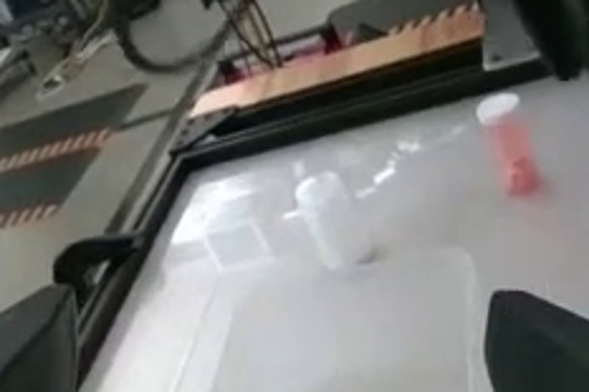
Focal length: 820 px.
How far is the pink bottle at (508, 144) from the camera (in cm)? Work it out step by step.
Physical size ≈ 6.3 cm
Endpoints: (495, 97), (522, 192)
Size in pixels = sqrt((522 - 495)^2 + (192 - 97)^2) = 99 px
Distance = focal length * physical size / size in pixels = 820 * 6.3 / 99 = 52.2 cm
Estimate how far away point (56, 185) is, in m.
3.076
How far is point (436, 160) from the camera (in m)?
0.590
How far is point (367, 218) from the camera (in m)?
0.568
